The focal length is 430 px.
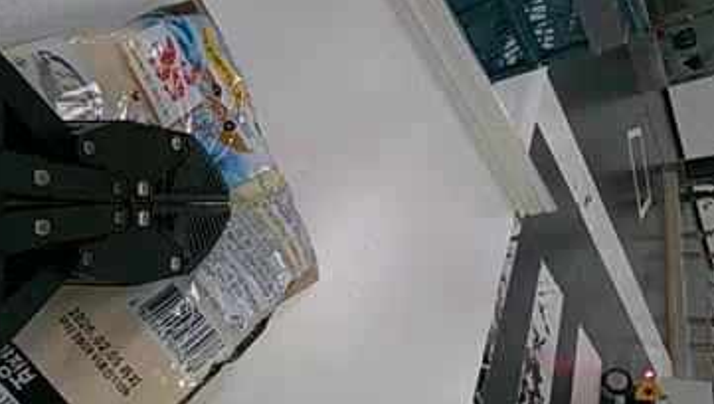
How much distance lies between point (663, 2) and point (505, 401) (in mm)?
7500

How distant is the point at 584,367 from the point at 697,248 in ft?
19.285

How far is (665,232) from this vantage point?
6130mm

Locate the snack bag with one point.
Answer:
(115, 355)

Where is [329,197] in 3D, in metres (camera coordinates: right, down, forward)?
(-0.019, -0.004, 0.303)

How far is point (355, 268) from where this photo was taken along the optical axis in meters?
0.311

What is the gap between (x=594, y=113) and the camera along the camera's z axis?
4023 mm

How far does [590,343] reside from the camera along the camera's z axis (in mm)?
3044

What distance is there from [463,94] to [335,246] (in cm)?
23.8

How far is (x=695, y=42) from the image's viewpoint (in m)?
6.738

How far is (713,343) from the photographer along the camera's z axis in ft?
17.798

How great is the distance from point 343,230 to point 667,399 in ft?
11.572

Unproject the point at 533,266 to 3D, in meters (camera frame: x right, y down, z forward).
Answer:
(1.012, 0.369, 2.449)

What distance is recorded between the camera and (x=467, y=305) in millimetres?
421

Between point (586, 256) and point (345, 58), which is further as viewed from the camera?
point (586, 256)

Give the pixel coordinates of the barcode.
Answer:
(180, 331)

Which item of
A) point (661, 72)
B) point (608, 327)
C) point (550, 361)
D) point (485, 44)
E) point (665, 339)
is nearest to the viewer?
point (485, 44)

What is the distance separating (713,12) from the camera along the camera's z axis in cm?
646.5

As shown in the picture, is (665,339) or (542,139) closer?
(542,139)
